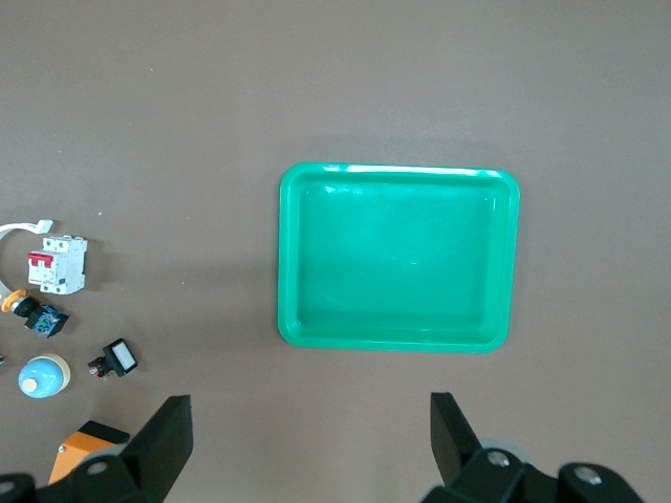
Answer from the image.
depth to the spot at pixel x=108, y=441 ... 607 mm
depth to the spot at pixel x=498, y=486 ... 93 mm
viewer distance to the spot at pixel x=371, y=341 ... 588 mm
measured depth of the spot at pixel x=299, y=73 ... 570 mm
direct distance the spot at pixel x=328, y=107–the spot at pixel x=299, y=73 ... 62 mm
measured depth of the spot at pixel x=381, y=228 ... 595 mm
the spot at pixel x=40, y=159 depth value ... 589 mm
the spot at pixel x=498, y=486 to the spot at pixel x=381, y=228 dist ... 510 mm
